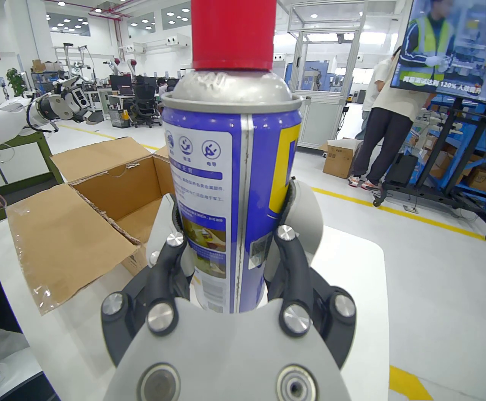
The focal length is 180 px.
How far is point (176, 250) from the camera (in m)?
0.082
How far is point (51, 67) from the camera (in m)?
3.925
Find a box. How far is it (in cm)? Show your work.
Pixel: (341, 150)
Edges: (334, 175), (345, 139)
Span in the image = sqrt((345 - 334)^2 + (175 - 139)^2) = 38 px
Physical span: about 46.0 cm
Depth = focal length * physical span / span in the image = 180 * 46.0 / 38 = 217.9 cm
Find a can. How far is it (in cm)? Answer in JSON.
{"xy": [232, 127], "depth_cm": 6.3}
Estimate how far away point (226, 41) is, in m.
0.060
